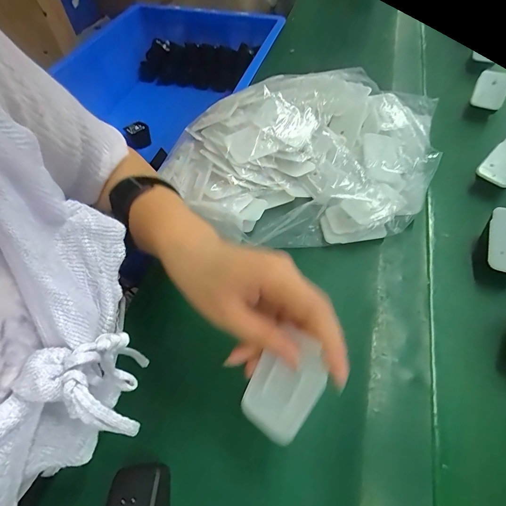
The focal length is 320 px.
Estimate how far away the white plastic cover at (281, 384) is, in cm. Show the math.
Opposite edges: (314, 339), (258, 428)
Real size ≈ 6.9 cm
Size in pixels = √((314 - 258)² + (428 - 339)²) = 105 px
Distance = focal length · real size / size in pixels = 320 · 6.9 / 105 = 21.0 cm
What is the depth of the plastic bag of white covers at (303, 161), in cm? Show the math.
Opposite edges: (158, 173), (431, 145)
Real size ≈ 33.9 cm
Size in pixels = √((431 - 158)² + (173 - 145)²) = 274 px
Distance = focal length · real size / size in pixels = 320 · 33.9 / 274 = 39.6 cm
